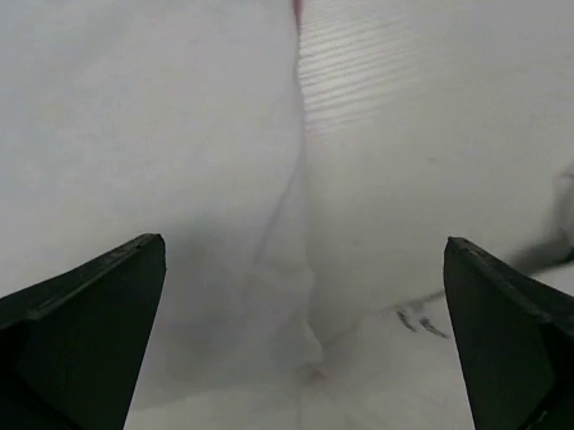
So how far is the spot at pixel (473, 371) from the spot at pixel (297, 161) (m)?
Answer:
About 0.113 m, straight-line.
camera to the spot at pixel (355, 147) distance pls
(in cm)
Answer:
I'd estimate 30.4 cm.
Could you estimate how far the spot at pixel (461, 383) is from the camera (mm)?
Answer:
Roughly 326 mm from the viewpoint.
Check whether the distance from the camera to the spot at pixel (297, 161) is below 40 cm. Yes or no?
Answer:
Yes
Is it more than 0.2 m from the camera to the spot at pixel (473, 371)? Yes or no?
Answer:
No
